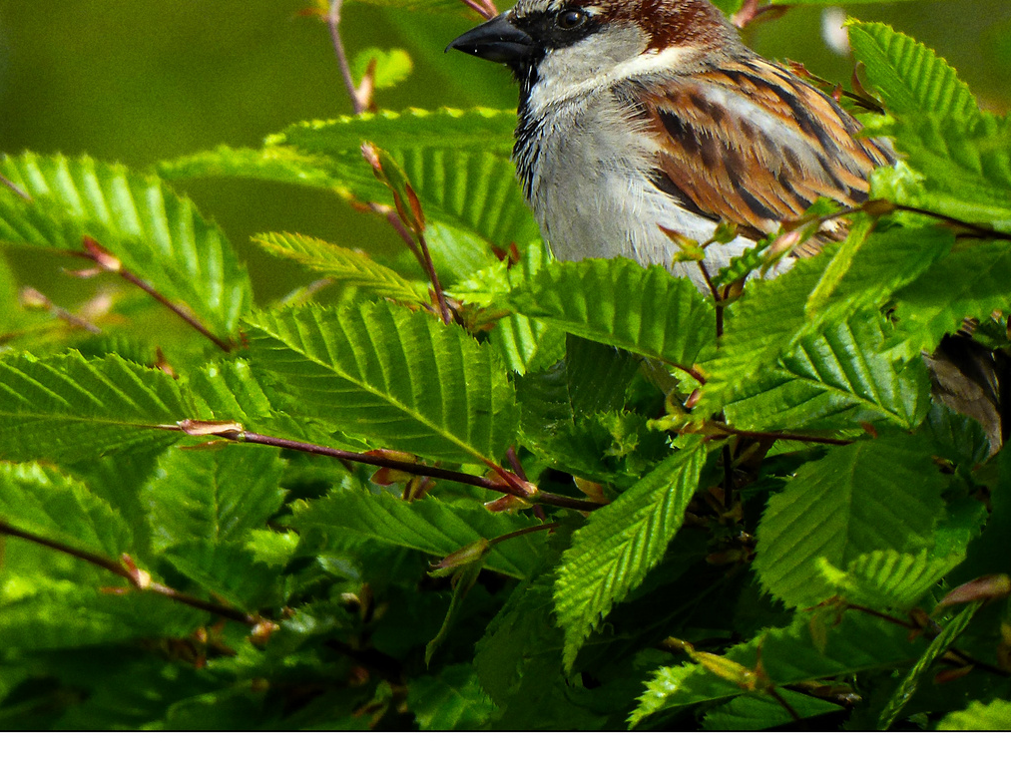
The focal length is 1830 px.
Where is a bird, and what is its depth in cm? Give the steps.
Location: (684, 140)
Endpoints: (504, 13), (1002, 372)
Apparent size = sqrt((1002 - 504)^2 + (372 - 13)^2) = 614 px
Actual size: about 12.2 cm
Depth = focal length * actual size / apparent size = 1830 * 12.2 / 614 = 36.4 cm
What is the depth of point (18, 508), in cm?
29.9
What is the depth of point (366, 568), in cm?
28.2
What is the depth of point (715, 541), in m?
0.257
